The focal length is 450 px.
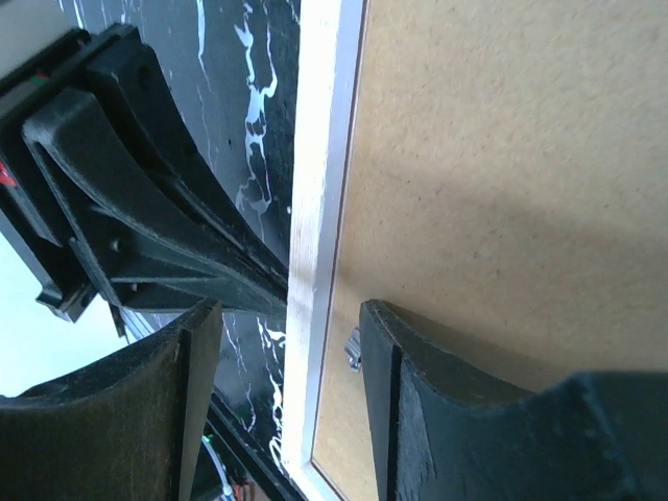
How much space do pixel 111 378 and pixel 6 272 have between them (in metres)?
0.566

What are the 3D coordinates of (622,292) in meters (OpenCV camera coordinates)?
(0.057, 0.008, 0.092)

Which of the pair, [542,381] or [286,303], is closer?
[542,381]

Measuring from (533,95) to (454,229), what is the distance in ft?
0.120

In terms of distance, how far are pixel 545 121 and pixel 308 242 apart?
0.084 metres

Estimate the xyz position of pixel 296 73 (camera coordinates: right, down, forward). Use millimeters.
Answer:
(-13, -62, 159)

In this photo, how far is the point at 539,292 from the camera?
0.347 ft

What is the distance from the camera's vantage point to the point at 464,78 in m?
0.103

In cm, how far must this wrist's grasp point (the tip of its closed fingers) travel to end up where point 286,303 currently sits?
4.2

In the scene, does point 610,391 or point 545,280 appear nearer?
point 610,391

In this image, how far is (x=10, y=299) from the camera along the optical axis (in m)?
0.532

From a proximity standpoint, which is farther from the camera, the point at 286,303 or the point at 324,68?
the point at 286,303

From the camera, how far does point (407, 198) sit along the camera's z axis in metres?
0.126

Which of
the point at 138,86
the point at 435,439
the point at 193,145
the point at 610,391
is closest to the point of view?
the point at 610,391

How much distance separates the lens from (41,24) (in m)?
0.138

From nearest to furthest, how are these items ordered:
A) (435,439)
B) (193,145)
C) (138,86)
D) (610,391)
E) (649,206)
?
(610,391), (435,439), (649,206), (138,86), (193,145)

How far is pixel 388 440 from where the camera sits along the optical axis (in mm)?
96

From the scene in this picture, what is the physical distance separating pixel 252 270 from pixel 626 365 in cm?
13.0

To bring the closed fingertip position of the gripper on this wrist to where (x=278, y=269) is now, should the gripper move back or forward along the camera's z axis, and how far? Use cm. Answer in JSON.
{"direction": "forward", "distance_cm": 4.5}

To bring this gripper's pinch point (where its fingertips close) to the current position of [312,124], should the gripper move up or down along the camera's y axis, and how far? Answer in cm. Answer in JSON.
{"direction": "up", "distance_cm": 5.6}

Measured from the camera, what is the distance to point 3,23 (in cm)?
12.7

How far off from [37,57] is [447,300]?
0.147m

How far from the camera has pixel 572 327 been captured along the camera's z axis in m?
0.102

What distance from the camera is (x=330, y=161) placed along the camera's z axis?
0.135m

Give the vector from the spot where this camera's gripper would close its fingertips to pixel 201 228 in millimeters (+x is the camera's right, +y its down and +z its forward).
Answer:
(-36, -28, 25)

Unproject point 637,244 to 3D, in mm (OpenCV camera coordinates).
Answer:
(57, -1, 88)

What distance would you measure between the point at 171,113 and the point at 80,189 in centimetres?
4.3
